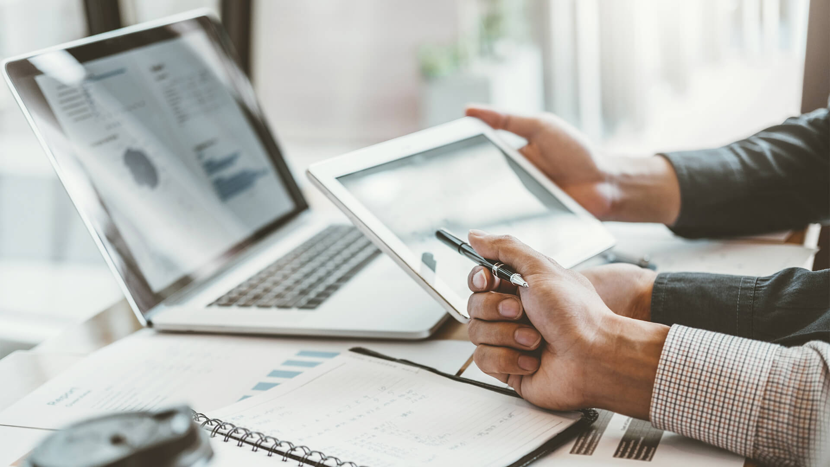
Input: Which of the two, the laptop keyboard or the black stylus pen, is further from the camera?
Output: the laptop keyboard
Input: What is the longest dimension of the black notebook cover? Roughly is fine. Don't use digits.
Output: twenty centimetres
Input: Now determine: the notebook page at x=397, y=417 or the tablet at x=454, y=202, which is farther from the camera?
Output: the tablet
